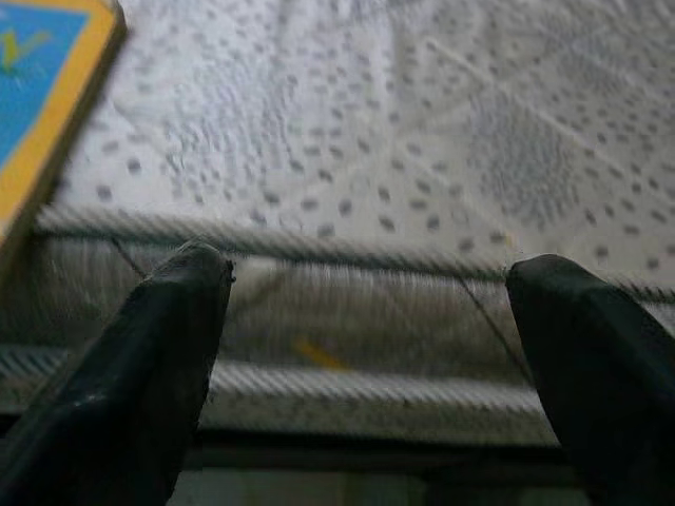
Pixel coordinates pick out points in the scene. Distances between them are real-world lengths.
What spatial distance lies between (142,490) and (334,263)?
114mm

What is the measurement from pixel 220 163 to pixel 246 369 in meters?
0.090

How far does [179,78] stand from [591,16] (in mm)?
332

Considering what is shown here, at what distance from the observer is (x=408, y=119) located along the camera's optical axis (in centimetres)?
22.9

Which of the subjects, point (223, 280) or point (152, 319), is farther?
point (223, 280)

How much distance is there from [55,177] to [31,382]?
0.291 feet

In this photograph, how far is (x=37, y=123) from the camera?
0.565ft

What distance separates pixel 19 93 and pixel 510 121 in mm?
239

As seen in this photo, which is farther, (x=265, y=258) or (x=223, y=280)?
(x=265, y=258)

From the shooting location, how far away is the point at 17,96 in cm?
17.6

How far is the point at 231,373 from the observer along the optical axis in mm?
188

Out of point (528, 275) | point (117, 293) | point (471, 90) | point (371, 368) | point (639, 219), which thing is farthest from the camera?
point (471, 90)

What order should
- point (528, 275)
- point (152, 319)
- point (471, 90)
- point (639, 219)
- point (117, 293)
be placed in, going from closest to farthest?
point (152, 319) → point (528, 275) → point (117, 293) → point (639, 219) → point (471, 90)

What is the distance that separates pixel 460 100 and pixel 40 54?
0.211 m

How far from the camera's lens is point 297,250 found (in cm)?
16.9

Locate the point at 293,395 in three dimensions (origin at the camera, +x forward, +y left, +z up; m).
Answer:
(0.196, 0.020, -0.066)

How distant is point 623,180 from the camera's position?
0.234m

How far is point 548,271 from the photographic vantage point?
0.086 meters

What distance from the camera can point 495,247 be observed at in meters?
0.189

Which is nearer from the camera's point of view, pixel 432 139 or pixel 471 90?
pixel 432 139

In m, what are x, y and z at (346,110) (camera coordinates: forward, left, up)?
(0.224, -0.004, 0.073)

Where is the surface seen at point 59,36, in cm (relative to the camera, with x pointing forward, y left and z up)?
(20.3, 13.2, 10.1)

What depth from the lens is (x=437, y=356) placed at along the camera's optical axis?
0.599ft
